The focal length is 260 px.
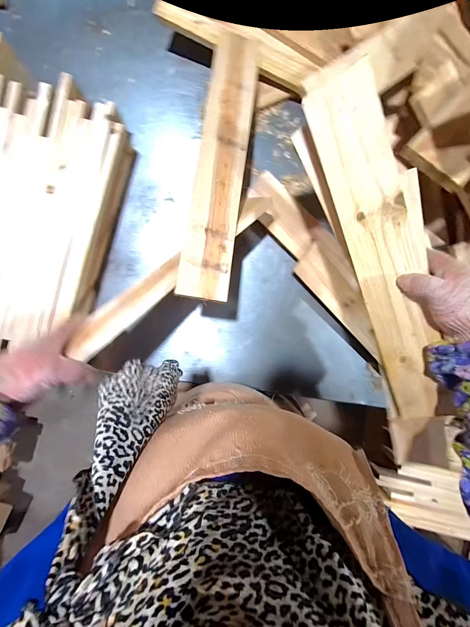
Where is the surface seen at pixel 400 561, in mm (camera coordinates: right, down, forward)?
(107, 160, 167)

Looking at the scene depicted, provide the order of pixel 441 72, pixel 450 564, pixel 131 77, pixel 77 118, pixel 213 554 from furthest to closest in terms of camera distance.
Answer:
pixel 131 77 > pixel 77 118 > pixel 441 72 > pixel 450 564 > pixel 213 554

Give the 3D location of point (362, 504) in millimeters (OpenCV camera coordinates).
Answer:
(99, 149, 203)

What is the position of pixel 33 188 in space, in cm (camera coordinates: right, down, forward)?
(-35.1, -21.8, 45.2)

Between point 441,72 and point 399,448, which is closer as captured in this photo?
point 441,72

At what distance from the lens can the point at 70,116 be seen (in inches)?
17.52

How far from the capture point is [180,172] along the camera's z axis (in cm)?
55.3

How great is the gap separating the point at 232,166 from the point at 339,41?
0.317 meters

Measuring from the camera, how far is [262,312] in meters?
0.598

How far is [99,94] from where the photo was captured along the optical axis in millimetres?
487

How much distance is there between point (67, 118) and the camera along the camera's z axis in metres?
0.445

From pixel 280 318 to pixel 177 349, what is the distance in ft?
0.804

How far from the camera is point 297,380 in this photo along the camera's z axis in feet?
1.970

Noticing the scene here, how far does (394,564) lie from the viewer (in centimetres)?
16.4

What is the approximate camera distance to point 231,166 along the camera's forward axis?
0.436 m

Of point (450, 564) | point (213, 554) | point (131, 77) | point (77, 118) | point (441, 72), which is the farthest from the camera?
point (131, 77)

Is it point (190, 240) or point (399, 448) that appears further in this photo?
point (399, 448)

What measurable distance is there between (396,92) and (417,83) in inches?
3.58

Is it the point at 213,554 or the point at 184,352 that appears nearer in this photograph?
the point at 213,554

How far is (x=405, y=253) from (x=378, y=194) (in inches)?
3.44

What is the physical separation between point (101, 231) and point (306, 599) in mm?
564

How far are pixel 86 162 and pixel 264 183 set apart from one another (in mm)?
324

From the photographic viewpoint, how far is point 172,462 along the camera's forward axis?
0.203m
